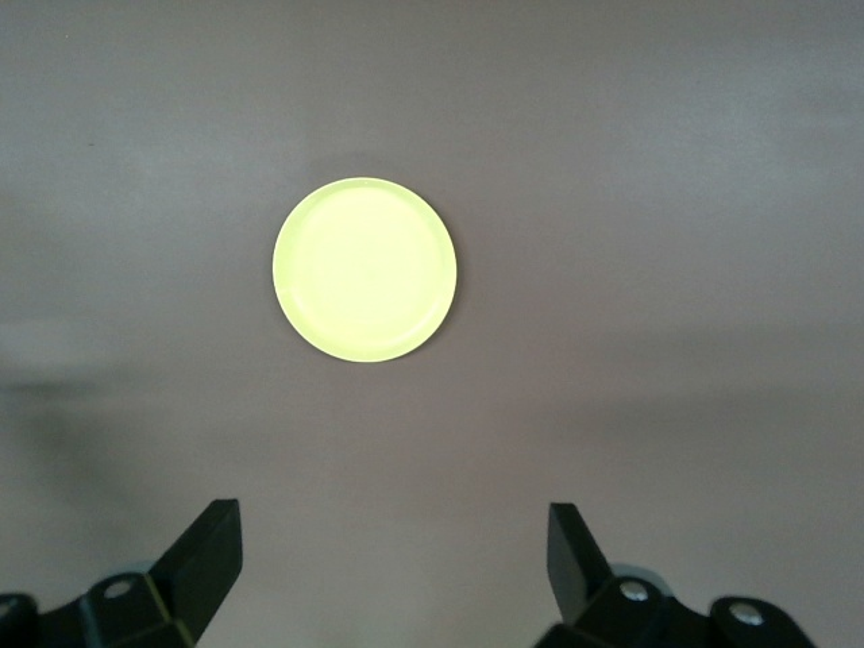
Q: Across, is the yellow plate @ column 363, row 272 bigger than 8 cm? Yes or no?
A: yes
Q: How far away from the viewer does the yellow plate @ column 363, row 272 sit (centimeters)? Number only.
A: 53.3
